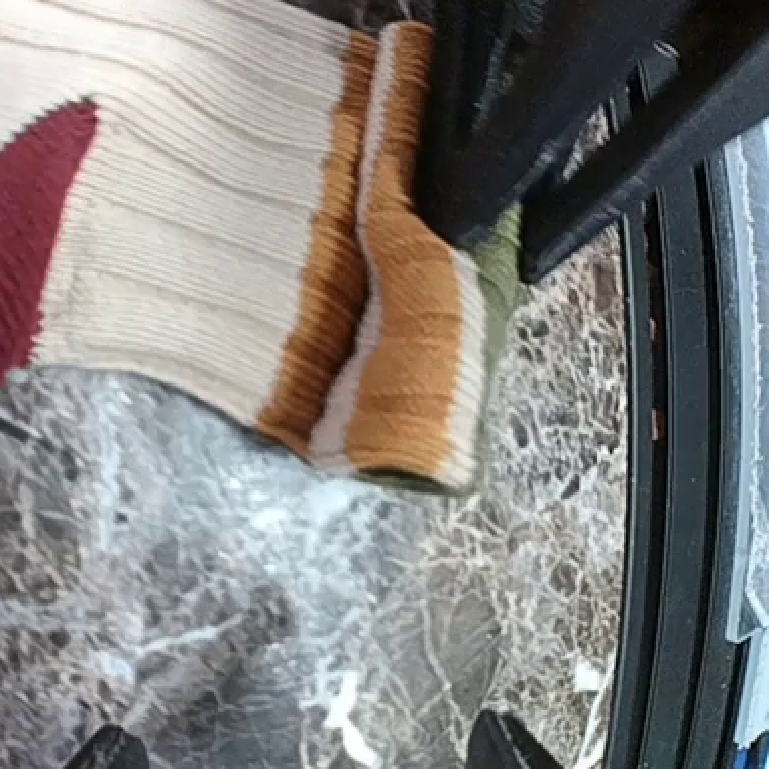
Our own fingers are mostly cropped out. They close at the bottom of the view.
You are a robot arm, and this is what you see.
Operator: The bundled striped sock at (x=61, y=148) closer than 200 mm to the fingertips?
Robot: yes
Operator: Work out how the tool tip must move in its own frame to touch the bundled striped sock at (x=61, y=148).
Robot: left by 38 mm; up by 81 mm; forward by 40 mm
